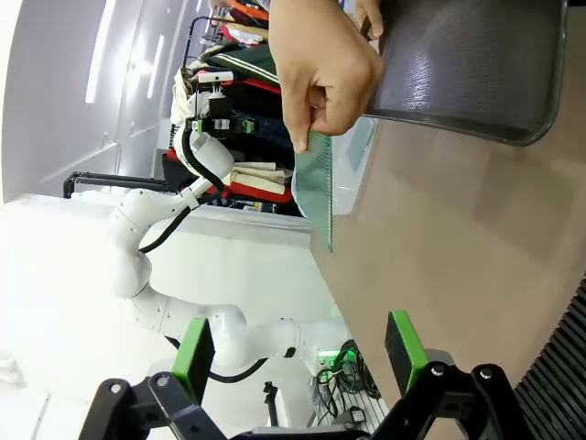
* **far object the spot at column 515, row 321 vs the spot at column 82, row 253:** The spot at column 82, row 253
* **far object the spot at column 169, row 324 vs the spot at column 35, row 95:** The spot at column 35, row 95
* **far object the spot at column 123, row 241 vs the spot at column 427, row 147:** The spot at column 123, row 241
